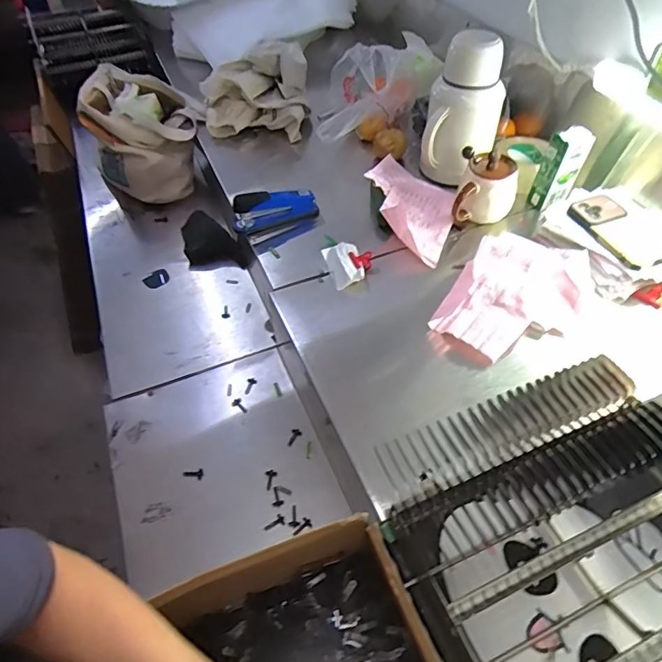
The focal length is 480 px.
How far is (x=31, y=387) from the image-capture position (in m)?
1.697

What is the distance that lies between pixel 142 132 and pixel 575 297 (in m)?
0.916

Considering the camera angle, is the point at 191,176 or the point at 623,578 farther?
the point at 191,176

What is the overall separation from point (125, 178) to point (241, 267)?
0.354 meters

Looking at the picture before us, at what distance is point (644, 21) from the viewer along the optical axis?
678 millimetres

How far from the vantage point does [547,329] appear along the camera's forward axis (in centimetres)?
67.7

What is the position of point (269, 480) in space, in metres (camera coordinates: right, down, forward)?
(-0.088, 0.215, 0.693)

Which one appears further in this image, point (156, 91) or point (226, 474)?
point (156, 91)

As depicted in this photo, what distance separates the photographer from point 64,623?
13.55 inches

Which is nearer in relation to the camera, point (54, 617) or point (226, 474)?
point (54, 617)

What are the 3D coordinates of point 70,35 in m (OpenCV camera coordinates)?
(-0.789, -0.894, 1.457)

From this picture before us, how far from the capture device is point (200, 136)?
108.6 centimetres

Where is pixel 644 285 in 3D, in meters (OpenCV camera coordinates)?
(0.460, -0.067, 0.707)

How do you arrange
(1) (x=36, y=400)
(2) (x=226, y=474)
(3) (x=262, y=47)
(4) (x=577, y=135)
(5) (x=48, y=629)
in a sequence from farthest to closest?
1. (1) (x=36, y=400)
2. (3) (x=262, y=47)
3. (4) (x=577, y=135)
4. (2) (x=226, y=474)
5. (5) (x=48, y=629)

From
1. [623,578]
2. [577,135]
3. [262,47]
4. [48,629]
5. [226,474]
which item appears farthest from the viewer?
[262,47]

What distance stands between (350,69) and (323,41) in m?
0.463

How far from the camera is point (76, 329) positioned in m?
1.744

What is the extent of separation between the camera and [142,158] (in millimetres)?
1068

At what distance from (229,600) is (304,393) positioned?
1.085ft

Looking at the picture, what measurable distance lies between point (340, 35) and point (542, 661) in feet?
5.101

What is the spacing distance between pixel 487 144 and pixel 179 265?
0.637 meters

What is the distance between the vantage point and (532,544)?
0.493m

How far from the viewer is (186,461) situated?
71.1cm
